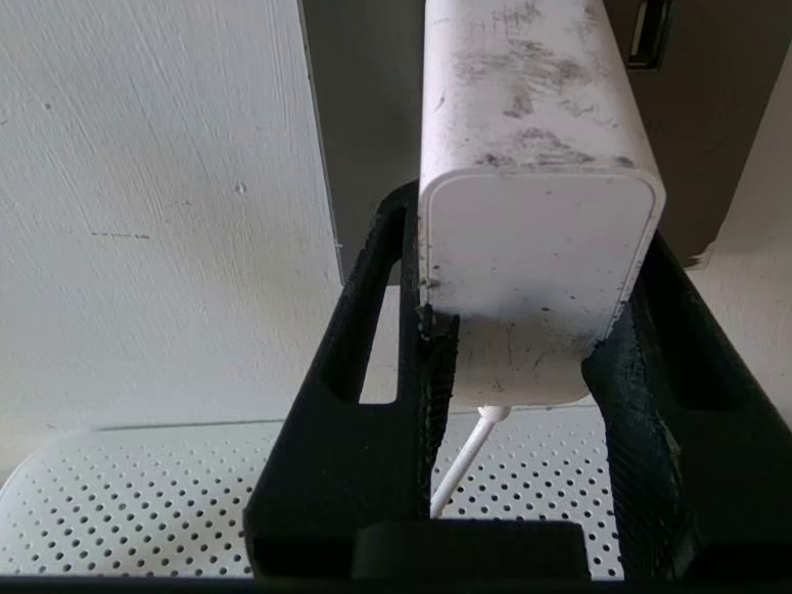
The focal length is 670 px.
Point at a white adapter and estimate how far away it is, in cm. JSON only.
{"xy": [538, 178], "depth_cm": 8.1}
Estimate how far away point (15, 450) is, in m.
0.21
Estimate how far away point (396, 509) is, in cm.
6.8
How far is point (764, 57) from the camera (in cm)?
12.1
